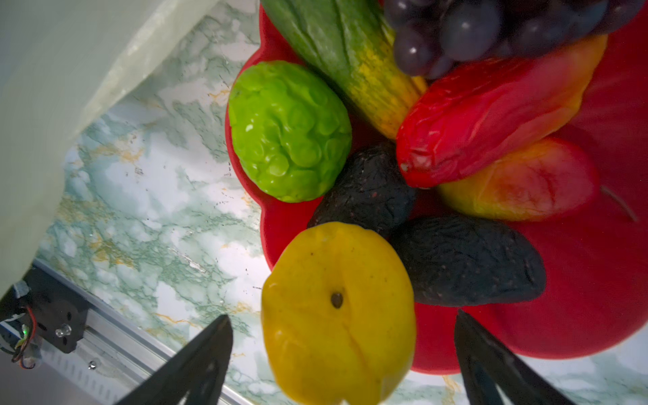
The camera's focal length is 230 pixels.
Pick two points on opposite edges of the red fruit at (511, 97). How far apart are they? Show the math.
Actual size ≈ 10.5 cm
Endpoints: (397, 155), (604, 50)
Size in the image = √((604 − 397)² + (155 − 50)²) = 232 px
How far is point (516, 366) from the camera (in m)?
0.07
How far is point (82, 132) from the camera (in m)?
0.23
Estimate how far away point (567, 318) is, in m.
0.12
